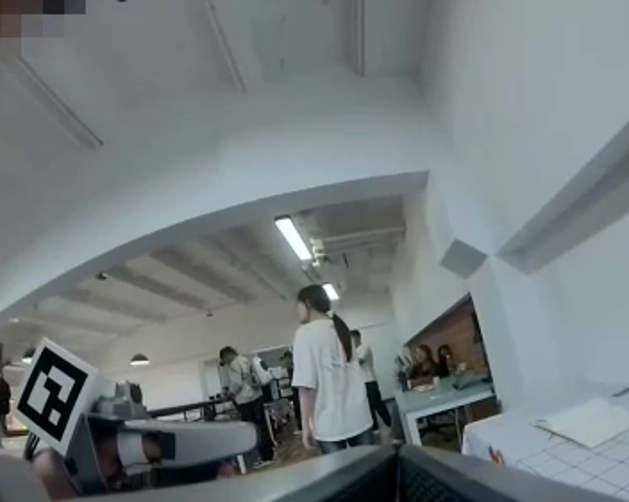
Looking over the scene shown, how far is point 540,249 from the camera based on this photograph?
0.988m

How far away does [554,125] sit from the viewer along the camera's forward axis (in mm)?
655

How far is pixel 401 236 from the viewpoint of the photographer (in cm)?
385.2

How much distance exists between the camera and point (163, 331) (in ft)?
20.540

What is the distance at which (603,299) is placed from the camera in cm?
60.4

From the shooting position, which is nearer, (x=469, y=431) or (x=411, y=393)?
(x=469, y=431)

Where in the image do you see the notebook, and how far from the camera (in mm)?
(592,422), 349 mm

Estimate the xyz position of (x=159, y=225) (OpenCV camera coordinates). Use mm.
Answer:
(-1058, -196, 1886)

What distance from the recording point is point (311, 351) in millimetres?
1543

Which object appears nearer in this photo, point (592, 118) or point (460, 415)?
point (592, 118)

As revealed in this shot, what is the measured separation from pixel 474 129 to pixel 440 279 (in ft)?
4.978

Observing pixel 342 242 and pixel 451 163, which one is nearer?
pixel 451 163

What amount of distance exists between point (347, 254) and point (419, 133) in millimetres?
3214

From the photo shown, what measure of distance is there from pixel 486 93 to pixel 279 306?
215.33 inches

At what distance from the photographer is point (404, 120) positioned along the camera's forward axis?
1809 millimetres

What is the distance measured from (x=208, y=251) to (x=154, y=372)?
11.702ft

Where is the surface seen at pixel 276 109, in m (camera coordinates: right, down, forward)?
(-0.323, -1.060, 2.075)

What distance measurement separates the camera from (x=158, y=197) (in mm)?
2001
